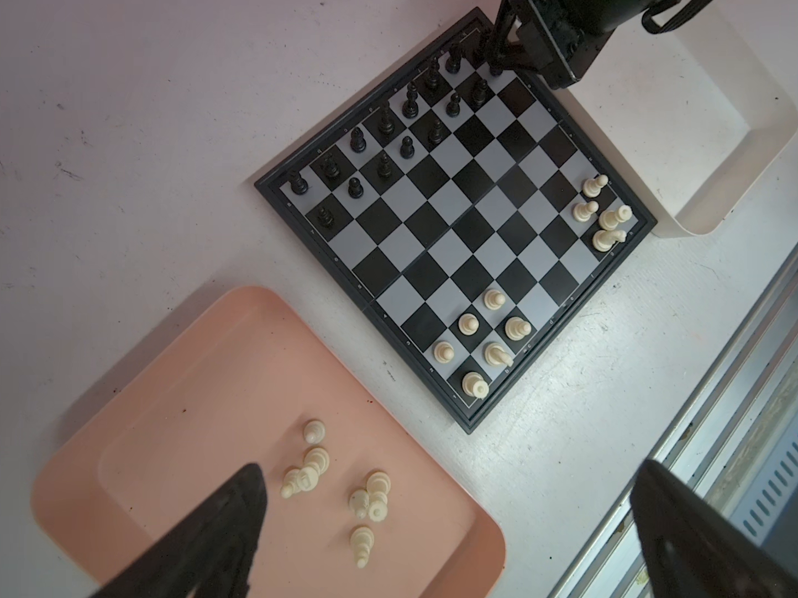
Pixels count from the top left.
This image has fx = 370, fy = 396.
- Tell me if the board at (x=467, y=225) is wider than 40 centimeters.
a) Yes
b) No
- b
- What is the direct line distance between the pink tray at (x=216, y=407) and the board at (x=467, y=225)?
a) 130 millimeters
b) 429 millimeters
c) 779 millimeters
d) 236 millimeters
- d
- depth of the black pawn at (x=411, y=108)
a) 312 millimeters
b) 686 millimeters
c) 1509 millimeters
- a
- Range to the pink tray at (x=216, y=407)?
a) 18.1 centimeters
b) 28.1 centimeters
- b
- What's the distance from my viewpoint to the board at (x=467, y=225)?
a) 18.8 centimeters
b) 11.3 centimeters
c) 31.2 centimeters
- c
